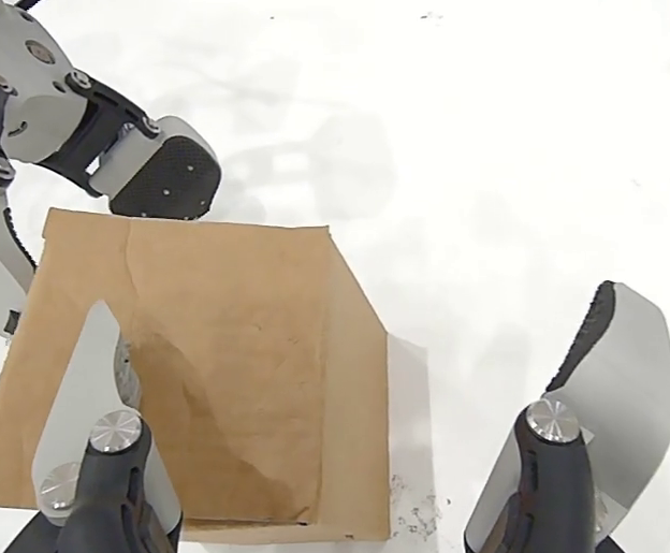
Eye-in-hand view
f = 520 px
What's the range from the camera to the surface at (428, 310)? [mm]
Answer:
Approximately 216 mm.
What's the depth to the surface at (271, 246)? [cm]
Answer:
Its depth is about 14.3 cm.
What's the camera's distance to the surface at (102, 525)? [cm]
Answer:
The surface at (102, 525) sits about 7.2 cm away.
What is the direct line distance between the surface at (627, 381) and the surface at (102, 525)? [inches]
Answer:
Roughly 3.3 in.
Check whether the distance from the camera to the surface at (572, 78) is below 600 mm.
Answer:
Yes.
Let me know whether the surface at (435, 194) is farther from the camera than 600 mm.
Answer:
No.
